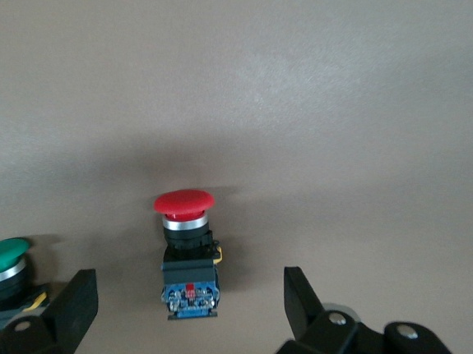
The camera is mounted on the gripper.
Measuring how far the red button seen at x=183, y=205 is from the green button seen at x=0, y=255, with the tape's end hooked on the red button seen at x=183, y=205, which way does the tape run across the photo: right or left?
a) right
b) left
b) left
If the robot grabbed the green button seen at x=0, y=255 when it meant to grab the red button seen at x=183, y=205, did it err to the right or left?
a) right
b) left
b) left
